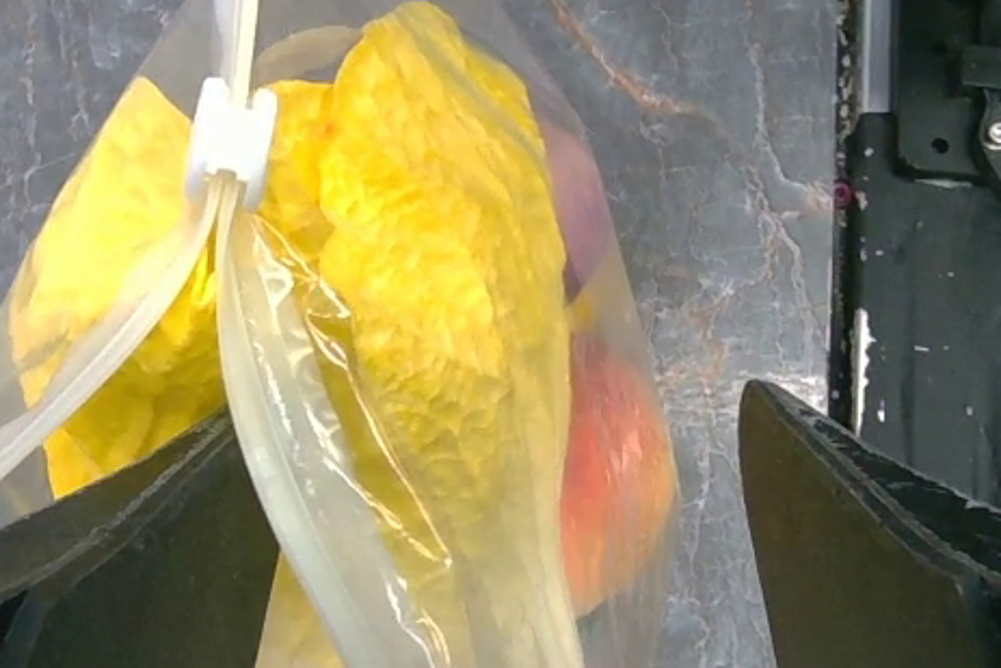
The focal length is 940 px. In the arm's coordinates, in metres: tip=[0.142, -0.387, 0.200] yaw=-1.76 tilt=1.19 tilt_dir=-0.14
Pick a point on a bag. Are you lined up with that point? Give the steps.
Bag: pixel (323, 260)
Going straight down, the gripper lands at: (513, 406)
Gap right in the image ≈ -0.022 m
Gap up in the image ≈ 0.016 m
Image right, in the arm's axes = (cos(yaw), sin(yaw)) = (cos(-1.76), sin(-1.76)) = (-0.188, -0.982)
Image up, in the arm's axes = (-sin(yaw), cos(yaw)) = (0.982, -0.188)
Move = gap right * image right + gap up * image up = -0.022 * (-0.188, -0.982) + 0.016 * (0.982, -0.188) = (0.020, 0.019) m
Goal = tip + move = (0.142, -0.387) + (0.020, 0.019) = (0.162, -0.368) m
Distance to move = sqrt(0.020^2 + 0.019^2) = 0.028 m
Lined up (within 0.02 m)? 0.028 >= 0.02, so no
